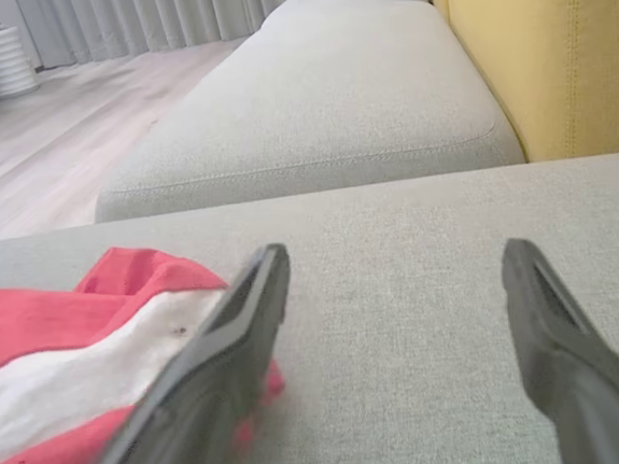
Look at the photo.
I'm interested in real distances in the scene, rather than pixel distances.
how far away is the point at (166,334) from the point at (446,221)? 0.223 metres
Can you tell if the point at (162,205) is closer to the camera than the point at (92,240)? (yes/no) no
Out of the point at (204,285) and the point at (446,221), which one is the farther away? the point at (446,221)
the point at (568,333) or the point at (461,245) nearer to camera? the point at (568,333)
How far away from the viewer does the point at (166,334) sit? 0.215 metres
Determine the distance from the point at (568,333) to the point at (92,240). 0.465 metres
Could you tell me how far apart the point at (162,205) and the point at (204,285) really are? 0.458 metres
